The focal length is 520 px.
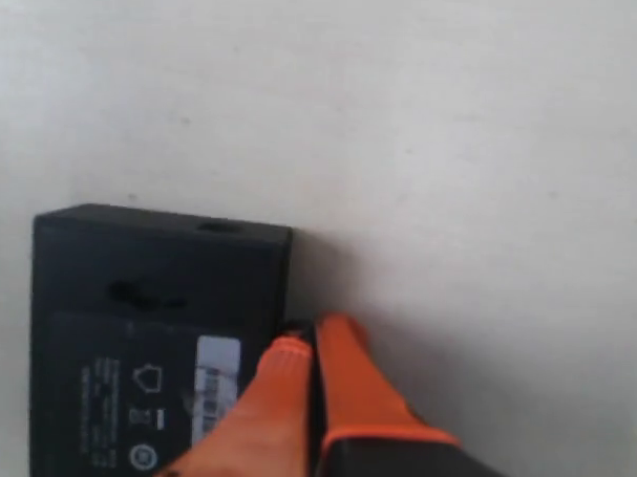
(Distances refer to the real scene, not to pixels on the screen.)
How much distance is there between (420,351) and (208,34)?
98 mm

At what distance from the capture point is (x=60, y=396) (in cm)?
11.5

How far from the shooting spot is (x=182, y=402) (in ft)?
0.37

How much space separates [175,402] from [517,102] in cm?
10.6

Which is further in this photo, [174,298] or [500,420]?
[500,420]

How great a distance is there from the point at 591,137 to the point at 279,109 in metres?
0.08

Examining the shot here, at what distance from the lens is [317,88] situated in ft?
0.42

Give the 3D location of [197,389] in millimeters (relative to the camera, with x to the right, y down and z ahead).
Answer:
(-26, 33, 113)

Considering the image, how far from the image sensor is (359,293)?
13.7 cm

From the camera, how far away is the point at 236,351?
0.365 ft

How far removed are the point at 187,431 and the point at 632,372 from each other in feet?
0.36

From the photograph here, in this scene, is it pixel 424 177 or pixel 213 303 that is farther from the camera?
pixel 424 177

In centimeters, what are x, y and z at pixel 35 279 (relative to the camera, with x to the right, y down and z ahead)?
(-6.1, 0.9, 11.2)

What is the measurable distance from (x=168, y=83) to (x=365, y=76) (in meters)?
0.05

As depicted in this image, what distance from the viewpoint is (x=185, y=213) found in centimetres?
13.6

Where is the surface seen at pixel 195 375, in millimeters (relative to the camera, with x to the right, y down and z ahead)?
(-26, 30, 112)

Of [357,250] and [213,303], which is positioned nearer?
[213,303]

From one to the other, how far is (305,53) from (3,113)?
8.0 cm

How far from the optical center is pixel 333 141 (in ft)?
0.43

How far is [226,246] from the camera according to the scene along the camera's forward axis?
0.11m

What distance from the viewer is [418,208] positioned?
0.13 m
